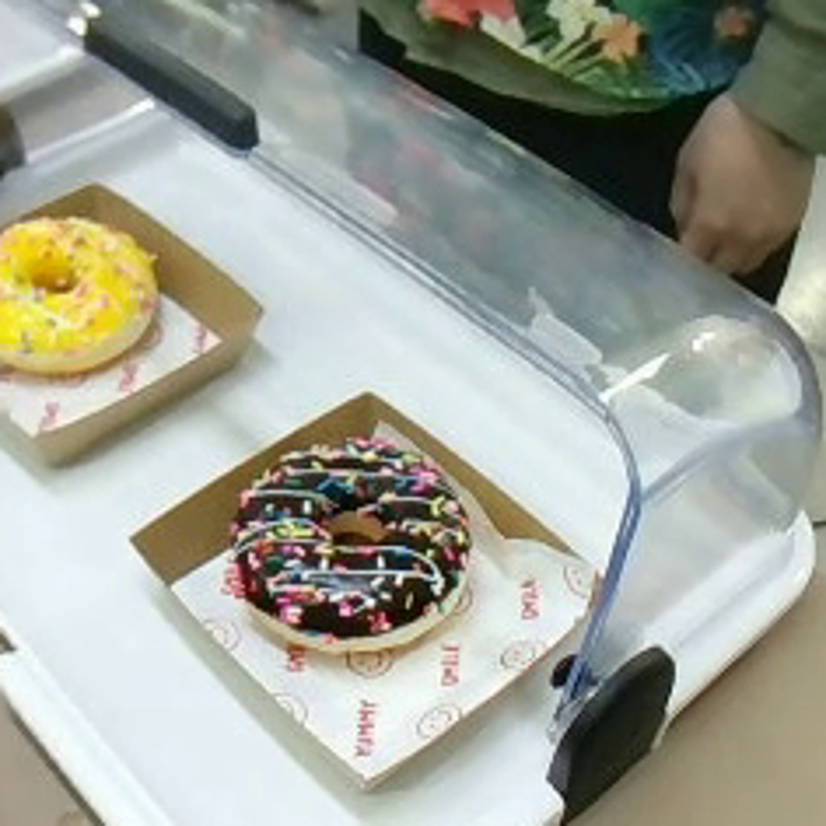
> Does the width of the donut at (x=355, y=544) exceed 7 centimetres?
yep
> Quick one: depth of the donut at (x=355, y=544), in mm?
roughly 478 millimetres
